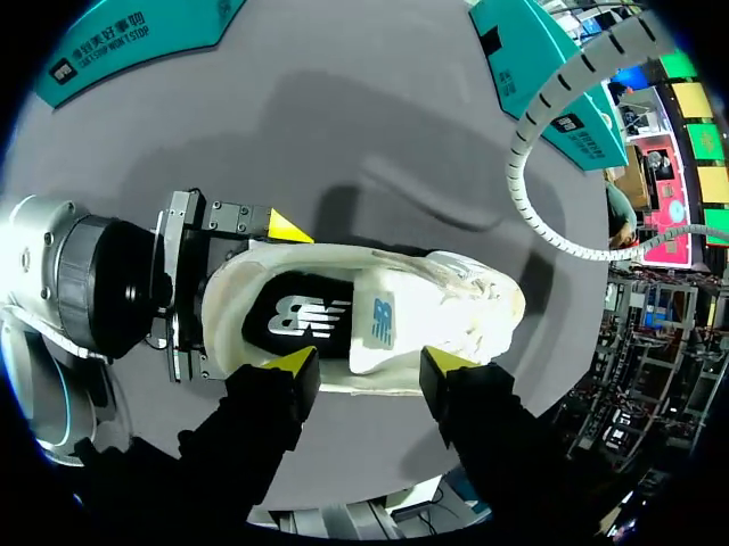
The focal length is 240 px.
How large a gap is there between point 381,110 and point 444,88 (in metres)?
0.111

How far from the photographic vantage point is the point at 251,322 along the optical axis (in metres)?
0.143

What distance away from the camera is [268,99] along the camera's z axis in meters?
0.177

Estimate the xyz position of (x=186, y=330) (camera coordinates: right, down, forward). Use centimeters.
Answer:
(-13.2, 4.9, 13.2)

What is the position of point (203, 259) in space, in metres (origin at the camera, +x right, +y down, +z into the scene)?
(-0.141, -0.002, 0.170)

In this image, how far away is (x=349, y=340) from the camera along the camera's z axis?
0.570 ft

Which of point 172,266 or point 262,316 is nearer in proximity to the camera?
point 172,266

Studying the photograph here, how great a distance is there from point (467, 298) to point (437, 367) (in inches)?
3.65

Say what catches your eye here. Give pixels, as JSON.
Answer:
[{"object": "blue label", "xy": [378, 322]}]

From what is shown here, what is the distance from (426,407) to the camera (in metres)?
0.257

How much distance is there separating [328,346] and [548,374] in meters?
0.497

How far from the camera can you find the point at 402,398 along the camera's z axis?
0.797 feet

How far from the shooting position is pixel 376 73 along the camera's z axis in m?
0.210

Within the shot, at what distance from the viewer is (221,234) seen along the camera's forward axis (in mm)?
162

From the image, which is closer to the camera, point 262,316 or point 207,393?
point 262,316

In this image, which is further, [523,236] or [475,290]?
[523,236]

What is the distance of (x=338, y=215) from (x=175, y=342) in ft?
0.552

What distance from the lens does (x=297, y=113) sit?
189mm
